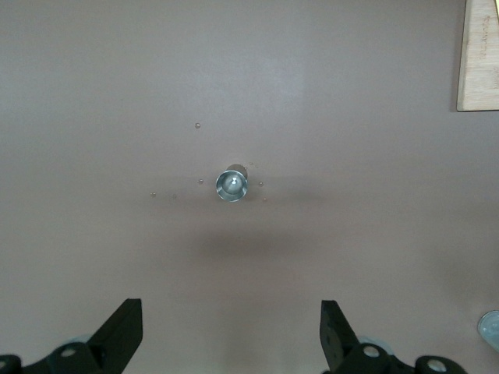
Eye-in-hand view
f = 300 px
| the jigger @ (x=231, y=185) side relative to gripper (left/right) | Left |
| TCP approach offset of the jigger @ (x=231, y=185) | 30.0 centimetres |
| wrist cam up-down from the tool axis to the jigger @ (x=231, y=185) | Up by 4.4 centimetres |
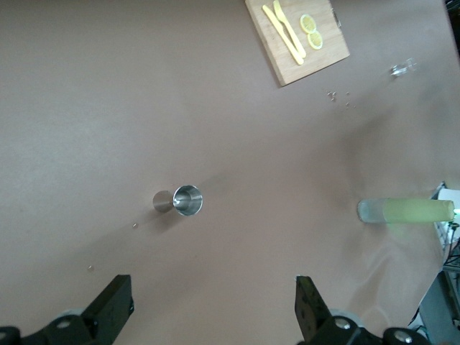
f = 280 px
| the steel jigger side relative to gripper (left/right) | Left |
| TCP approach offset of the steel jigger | 26.7 centimetres |
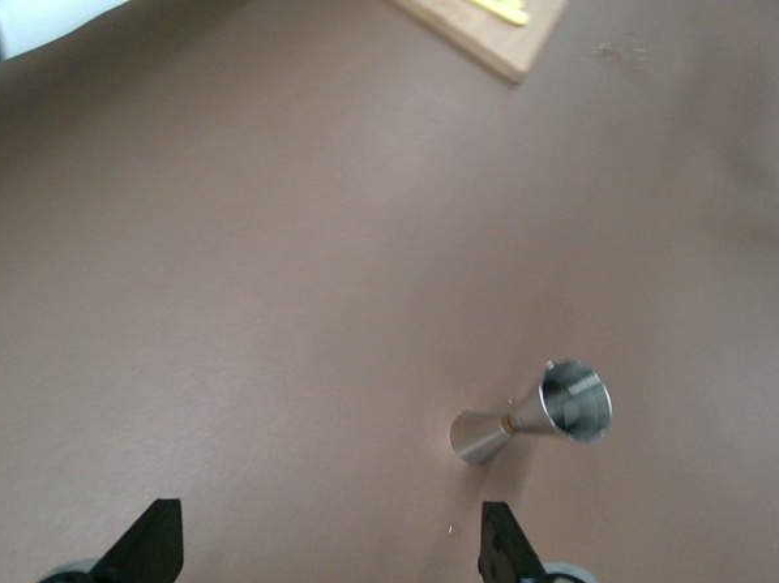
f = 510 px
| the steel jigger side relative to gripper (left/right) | Right |
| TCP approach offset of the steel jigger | 12.1 centimetres |
